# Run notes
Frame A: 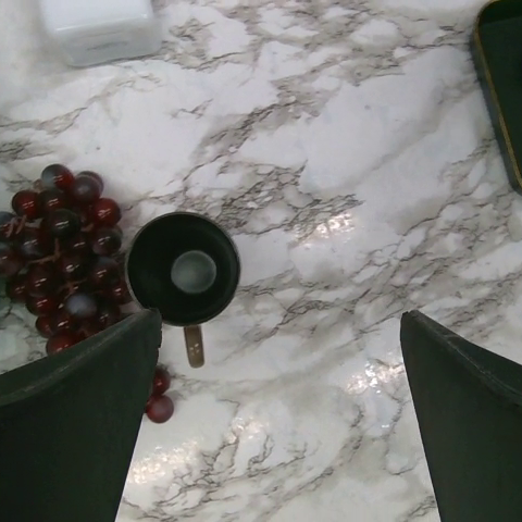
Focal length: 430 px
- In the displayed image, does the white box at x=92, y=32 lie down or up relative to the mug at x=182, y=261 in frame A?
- up
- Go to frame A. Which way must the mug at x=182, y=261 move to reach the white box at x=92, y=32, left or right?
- left
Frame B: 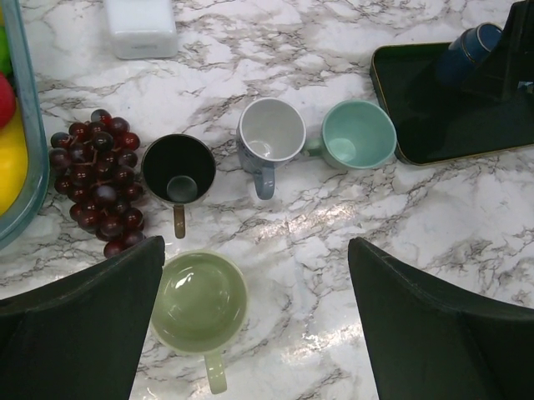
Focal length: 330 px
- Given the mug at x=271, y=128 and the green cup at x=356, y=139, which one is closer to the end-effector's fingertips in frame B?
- the mug
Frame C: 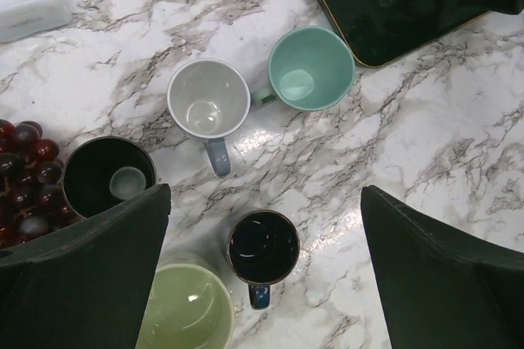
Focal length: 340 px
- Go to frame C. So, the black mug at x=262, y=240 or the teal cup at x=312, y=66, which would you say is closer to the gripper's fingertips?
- the black mug
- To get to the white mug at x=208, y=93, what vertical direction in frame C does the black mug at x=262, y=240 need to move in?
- up
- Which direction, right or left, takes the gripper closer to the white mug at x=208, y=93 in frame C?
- left
